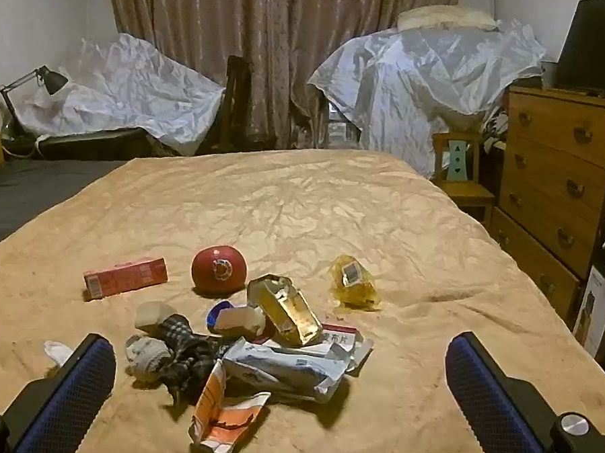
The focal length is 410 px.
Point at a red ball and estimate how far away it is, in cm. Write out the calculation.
Position in the image: (219, 270)
Opposite edges: (190, 271), (247, 271)
Size in pixels = 247 - 190 = 57 px
Physical size ≈ 8.1 cm
Depth = focal length · physical size / size in pixels = 410 · 8.1 / 57 = 58.3 cm
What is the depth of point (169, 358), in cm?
40.9
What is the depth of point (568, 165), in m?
1.18
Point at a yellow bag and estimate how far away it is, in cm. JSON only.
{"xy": [353, 282], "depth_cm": 53.2}
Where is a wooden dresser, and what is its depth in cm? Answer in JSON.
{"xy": [560, 171], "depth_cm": 123.1}
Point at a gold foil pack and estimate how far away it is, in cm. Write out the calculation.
Position in the image: (285, 309)
Opposite edges: (269, 322), (304, 298)
Size in pixels = √((304 - 269)² + (322 - 298)²) = 42 px
Physical size ≈ 5.0 cm
Depth = focal length · physical size / size in pixels = 410 · 5.0 / 42 = 48.8 cm
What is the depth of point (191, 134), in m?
2.20
